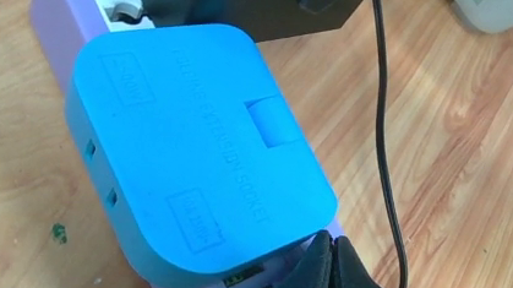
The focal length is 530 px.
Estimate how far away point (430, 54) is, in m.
0.274
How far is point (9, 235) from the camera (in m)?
0.142
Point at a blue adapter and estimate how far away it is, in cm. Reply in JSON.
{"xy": [207, 175], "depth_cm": 12.3}
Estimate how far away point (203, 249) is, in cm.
11.4
